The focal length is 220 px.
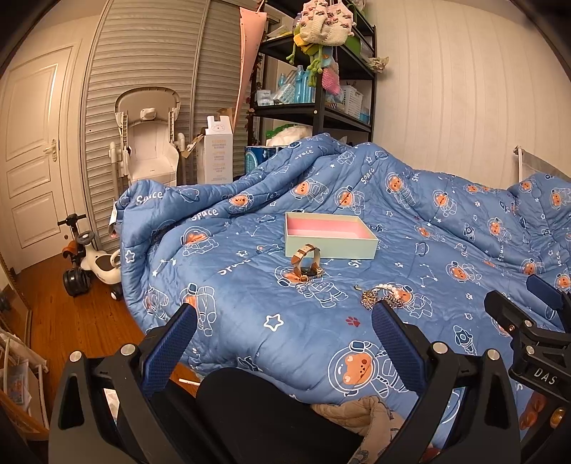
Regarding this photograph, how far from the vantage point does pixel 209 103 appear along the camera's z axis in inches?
58.90

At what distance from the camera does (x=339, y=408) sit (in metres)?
0.184

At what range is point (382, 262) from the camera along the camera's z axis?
1.495 feet

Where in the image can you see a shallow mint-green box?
(330, 238)

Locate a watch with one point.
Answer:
(306, 263)

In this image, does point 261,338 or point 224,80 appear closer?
point 261,338

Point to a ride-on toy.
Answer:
(91,263)

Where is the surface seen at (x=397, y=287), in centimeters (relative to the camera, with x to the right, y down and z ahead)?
(21.9, 9.1, 37.9)

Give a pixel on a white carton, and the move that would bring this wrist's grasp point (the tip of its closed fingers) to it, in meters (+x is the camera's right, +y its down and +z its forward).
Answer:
(217,153), offset (-0.262, -0.375, 0.651)

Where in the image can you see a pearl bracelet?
(383, 296)

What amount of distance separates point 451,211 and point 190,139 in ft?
5.790

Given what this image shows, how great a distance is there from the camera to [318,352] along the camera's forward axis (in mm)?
240

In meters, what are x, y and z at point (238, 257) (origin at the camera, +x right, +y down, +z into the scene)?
(-0.092, 0.034, 0.426)

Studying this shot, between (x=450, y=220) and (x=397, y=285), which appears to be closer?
(x=397, y=285)

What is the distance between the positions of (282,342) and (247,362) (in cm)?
6.7

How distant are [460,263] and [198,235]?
0.662 meters

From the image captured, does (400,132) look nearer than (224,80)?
Yes

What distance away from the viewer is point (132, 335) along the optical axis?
2.715ft

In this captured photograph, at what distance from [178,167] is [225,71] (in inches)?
40.35

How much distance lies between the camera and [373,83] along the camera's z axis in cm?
125.6

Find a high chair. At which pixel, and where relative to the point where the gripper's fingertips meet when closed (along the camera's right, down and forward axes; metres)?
(147, 142), offset (-0.948, -0.710, 1.058)

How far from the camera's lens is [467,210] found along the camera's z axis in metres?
0.569

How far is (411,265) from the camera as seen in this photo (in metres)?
0.454
